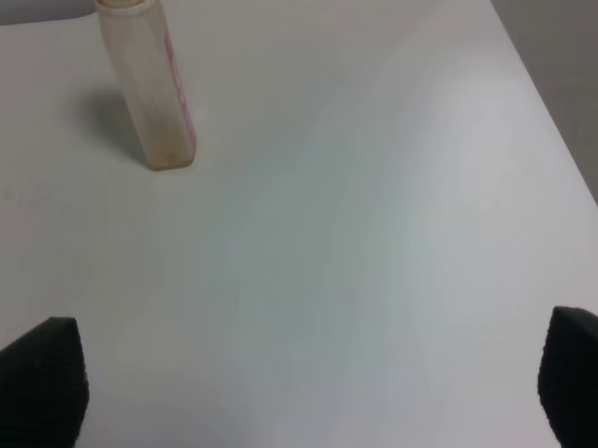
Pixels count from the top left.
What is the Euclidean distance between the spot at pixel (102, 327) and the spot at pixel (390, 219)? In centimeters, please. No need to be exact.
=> 22 cm
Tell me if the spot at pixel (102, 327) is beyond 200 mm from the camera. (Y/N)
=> Y
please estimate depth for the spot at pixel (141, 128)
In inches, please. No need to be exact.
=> 17 in
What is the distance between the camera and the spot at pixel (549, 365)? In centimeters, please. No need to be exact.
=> 12 cm
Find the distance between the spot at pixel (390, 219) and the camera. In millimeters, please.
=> 427 mm
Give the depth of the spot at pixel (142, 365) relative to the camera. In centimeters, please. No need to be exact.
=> 36 cm
